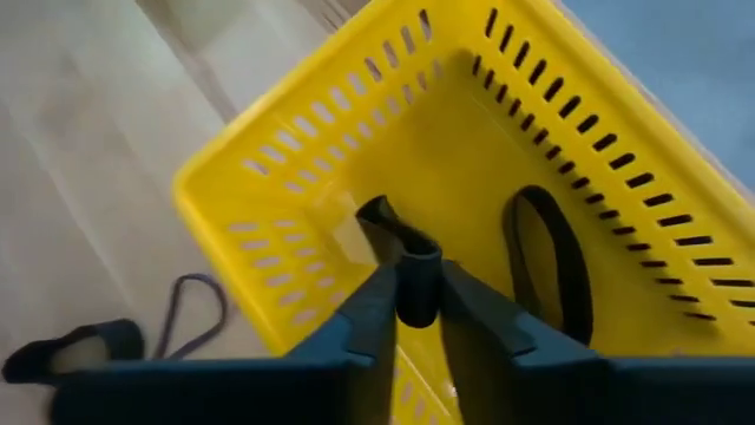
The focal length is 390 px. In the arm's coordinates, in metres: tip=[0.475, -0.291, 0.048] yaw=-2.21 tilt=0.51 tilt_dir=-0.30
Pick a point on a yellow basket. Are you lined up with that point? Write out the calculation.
Yellow basket: pixel (296, 177)
Spot straight below the gripper: (422, 277)
Gap right in the picture ≈ -0.048 m
Gap up in the picture ≈ 0.035 m
Picture right, in the arm's axes = (cos(yaw), sin(yaw)) = (cos(-2.21), sin(-2.21)) = (-0.597, -0.803)
Picture up, in the arm's axes = (-sin(yaw), cos(yaw)) = (0.803, -0.597)
Move = gap right × picture right + gap up × picture up = -0.048 × (-0.597, -0.803) + 0.035 × (0.803, -0.597) = (0.057, 0.018) m
New position = tip + move = (0.475, -0.291) + (0.057, 0.018) = (0.532, -0.273) m
Distance to move = √(0.057² + 0.018²) = 0.060 m
Lined up (within 0.02 m)? 0.060 ≥ 0.02, so no
